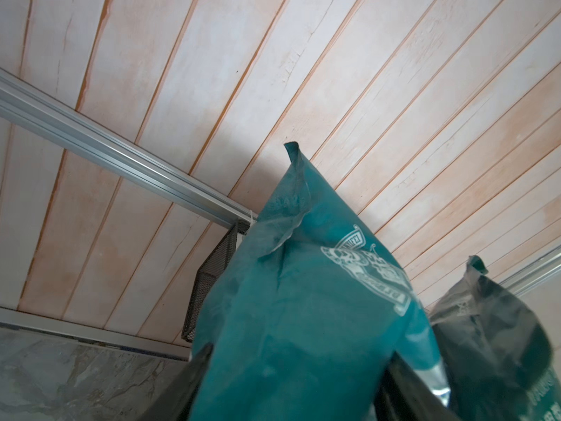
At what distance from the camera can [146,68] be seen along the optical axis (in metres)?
0.281

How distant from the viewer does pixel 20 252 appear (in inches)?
15.02

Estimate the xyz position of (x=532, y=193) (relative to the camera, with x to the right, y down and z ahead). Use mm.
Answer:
(510, -33, 442)

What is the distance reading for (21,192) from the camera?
1.111 ft

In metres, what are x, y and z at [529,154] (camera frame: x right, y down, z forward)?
(0.450, -0.094, 0.396)

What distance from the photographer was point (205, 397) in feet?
0.222

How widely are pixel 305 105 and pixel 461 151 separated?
0.283m

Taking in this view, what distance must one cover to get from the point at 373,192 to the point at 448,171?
139mm

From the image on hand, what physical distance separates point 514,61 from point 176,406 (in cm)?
50.3

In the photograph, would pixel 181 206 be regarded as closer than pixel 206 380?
No

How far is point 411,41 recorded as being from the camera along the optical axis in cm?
29.5

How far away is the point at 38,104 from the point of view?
27.0cm

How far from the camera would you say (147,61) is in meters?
0.278

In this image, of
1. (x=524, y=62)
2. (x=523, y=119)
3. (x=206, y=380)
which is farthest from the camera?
(x=523, y=119)

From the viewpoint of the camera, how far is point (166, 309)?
48.0 cm

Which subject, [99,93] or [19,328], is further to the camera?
[19,328]

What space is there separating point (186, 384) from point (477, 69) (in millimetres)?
459

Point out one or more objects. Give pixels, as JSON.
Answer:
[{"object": "fertilizer bag", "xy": [291, 310]}]
